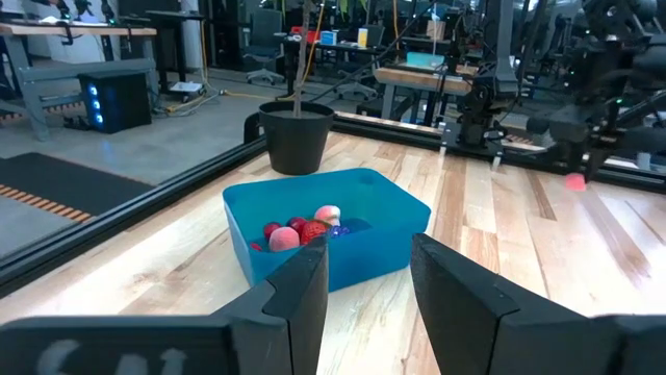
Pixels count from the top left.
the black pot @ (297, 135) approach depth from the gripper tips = 0.415 m
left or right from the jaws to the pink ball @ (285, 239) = left
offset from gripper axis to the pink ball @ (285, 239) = 0.063 m to the left, 0.108 m down
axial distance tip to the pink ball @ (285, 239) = 0.209 m
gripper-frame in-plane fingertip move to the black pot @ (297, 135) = 0.072 m to the left, 0.041 m down
